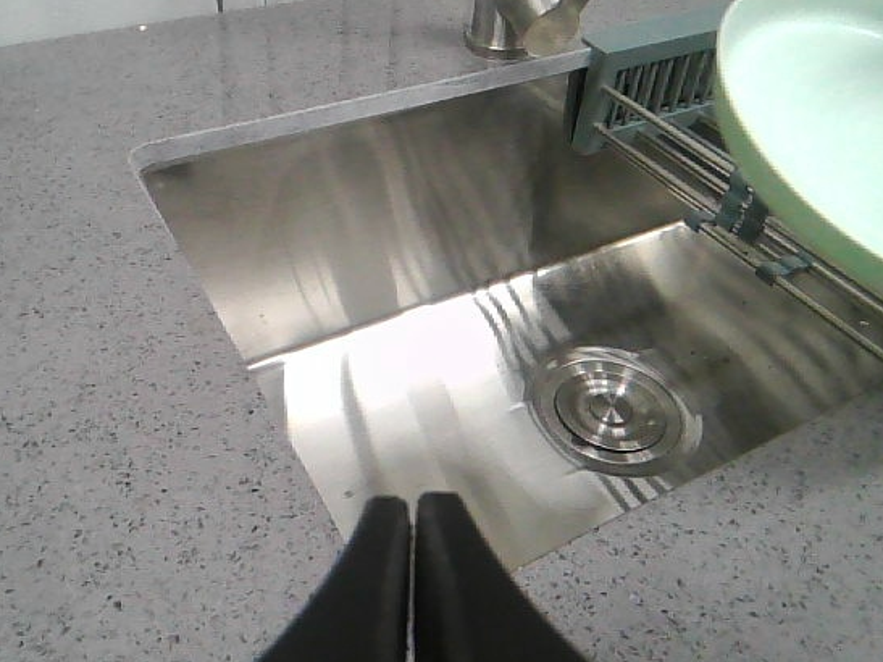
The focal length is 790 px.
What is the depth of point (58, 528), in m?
0.295
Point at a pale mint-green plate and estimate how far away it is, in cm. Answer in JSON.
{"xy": [832, 91], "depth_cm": 35.9}
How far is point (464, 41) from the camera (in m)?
0.616
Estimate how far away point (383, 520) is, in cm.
10.5
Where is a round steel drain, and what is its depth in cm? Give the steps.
Location: (606, 407)
Opposite edges: (563, 355), (658, 472)
Size in the image = √((658 − 563)² + (472 − 355)²) = 151 px
Actual size ≈ 12.4 cm
Distance = focal length × actual size ÷ size in the image = 790 × 12.4 ÷ 151 = 64.9 cm
